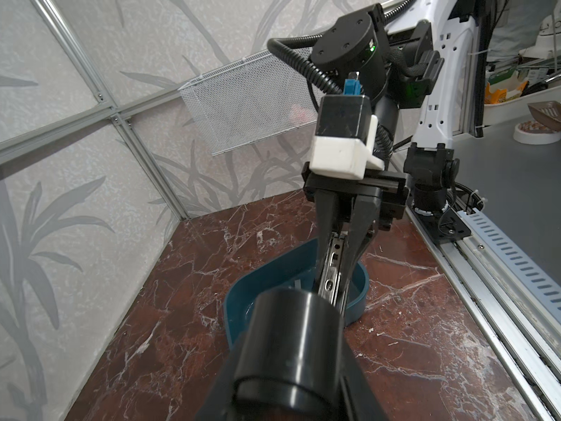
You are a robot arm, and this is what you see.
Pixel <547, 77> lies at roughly 69.1 centimetres from the camera.
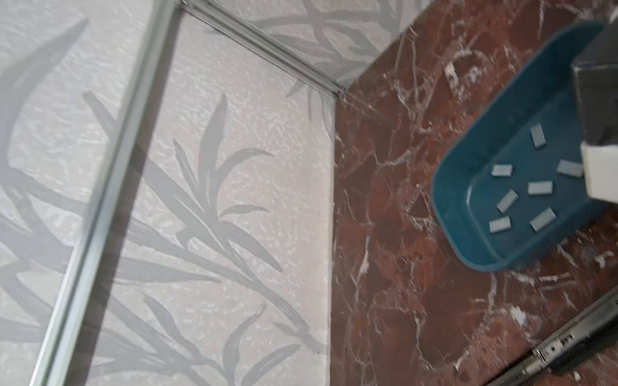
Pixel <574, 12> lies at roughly 39.7 centimetres from the camera.
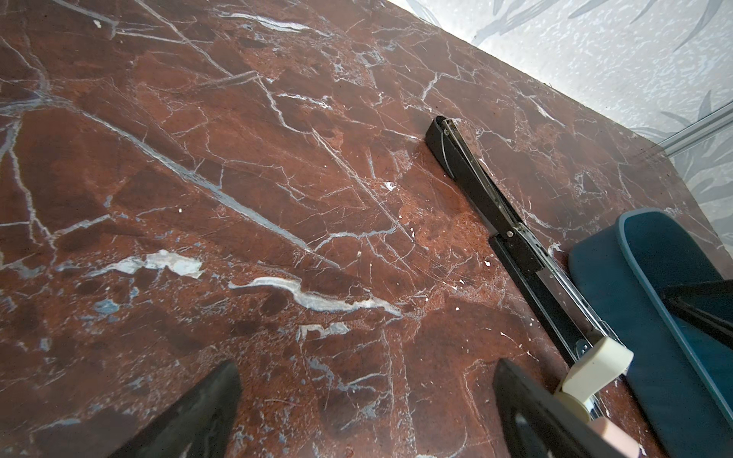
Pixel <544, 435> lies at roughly 6.8 centimetres from the camera.
